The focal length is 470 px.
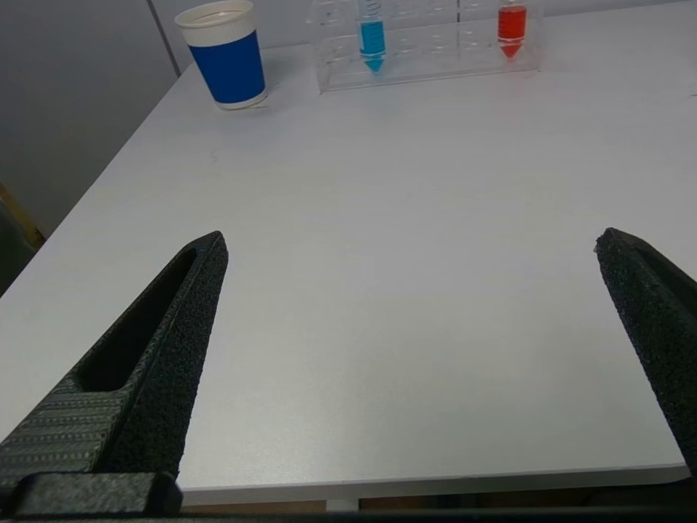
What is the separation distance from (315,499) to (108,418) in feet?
0.537

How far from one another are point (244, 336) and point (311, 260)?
6.8 cm

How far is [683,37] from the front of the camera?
488mm

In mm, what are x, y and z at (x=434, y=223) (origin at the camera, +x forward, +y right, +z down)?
(322, 60, -27)

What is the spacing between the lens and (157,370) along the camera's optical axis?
0.273 ft

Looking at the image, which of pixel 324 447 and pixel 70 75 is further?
pixel 70 75

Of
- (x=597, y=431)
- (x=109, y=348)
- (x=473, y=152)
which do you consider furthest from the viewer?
(x=473, y=152)

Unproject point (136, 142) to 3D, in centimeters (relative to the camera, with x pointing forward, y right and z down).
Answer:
(48.9, -21.5, -12.1)

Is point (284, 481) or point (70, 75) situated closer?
point (284, 481)

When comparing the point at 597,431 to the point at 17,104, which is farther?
the point at 17,104

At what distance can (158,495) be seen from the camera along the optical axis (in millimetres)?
63

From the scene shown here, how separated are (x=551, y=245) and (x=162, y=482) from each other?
27.5cm

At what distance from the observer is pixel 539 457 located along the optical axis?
0.198 m

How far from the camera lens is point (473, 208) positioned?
1.074 ft

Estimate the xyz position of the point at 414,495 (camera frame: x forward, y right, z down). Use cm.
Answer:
(20.4, 2.9, 10.2)

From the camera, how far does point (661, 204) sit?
0.298m

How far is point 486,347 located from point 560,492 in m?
0.074

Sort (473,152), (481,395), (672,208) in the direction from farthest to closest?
(473,152)
(672,208)
(481,395)

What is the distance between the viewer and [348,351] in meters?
0.257

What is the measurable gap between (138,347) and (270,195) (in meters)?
0.300

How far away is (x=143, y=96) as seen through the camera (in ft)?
2.574

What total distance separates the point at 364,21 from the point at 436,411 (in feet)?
1.383

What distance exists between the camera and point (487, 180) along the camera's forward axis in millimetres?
348
